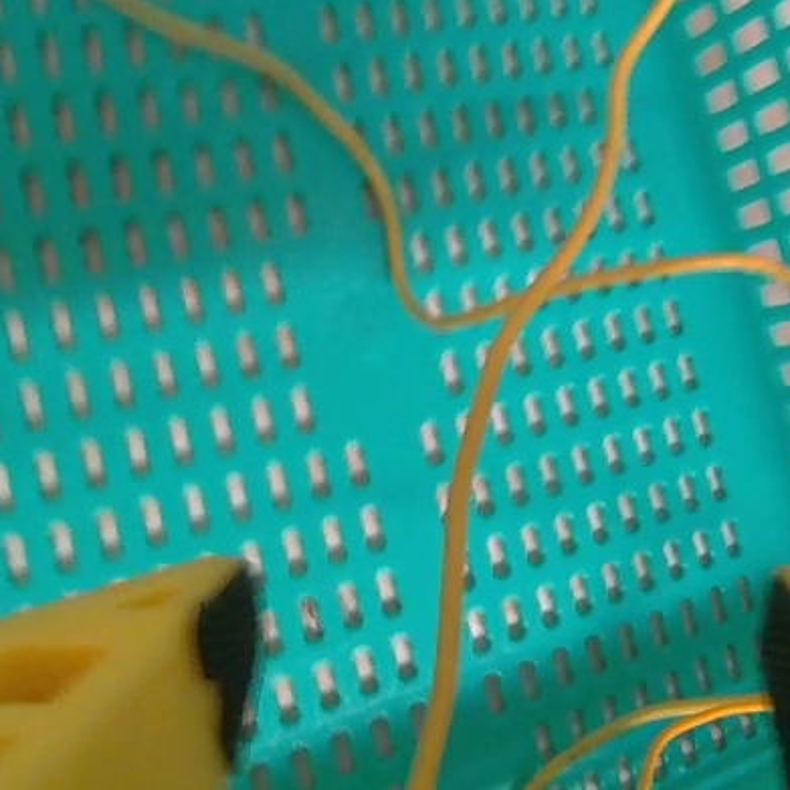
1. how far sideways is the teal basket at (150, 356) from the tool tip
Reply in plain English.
Estimate: 79 mm to the left.
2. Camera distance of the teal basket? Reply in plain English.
173 mm from the camera.
